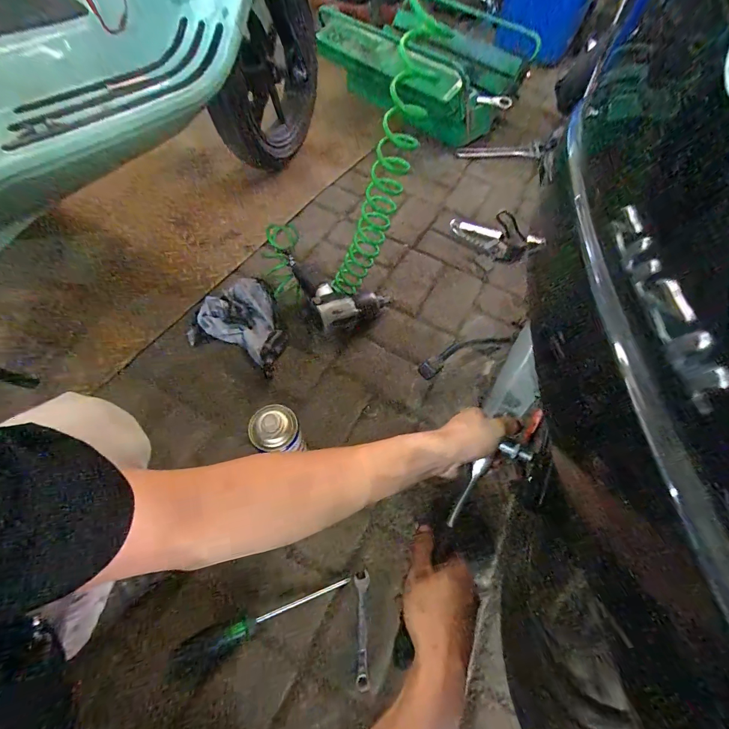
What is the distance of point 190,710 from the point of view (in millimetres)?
427

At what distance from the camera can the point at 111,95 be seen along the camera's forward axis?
1.717 ft

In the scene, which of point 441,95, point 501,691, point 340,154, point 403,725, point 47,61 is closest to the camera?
point 403,725

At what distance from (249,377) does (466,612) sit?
57.0cm

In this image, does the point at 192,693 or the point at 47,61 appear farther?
the point at 47,61

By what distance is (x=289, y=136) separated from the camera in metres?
1.047

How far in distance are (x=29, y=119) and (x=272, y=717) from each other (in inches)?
32.94

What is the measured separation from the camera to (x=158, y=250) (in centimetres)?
88.2

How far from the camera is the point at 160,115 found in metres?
0.549

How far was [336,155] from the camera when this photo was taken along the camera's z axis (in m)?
1.129

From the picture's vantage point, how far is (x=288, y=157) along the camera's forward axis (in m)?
1.133

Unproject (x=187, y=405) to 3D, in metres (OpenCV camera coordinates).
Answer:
(-0.357, 0.083, 0.704)

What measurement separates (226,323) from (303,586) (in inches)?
20.60

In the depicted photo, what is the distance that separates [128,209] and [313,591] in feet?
3.610

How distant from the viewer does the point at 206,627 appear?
478mm

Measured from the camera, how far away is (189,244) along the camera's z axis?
0.897 metres

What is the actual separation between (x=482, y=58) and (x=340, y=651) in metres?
1.527

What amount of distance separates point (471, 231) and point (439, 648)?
1.549ft

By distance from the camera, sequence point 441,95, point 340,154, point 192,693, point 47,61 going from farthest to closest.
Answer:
point 340,154, point 441,95, point 47,61, point 192,693

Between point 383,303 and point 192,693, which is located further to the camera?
point 383,303

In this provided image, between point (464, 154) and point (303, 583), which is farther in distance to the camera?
point (464, 154)

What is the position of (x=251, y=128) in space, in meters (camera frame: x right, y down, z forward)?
(-0.322, -0.671, 0.994)

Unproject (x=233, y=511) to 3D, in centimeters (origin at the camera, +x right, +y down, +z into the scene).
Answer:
(-10.3, 11.5, 27.4)
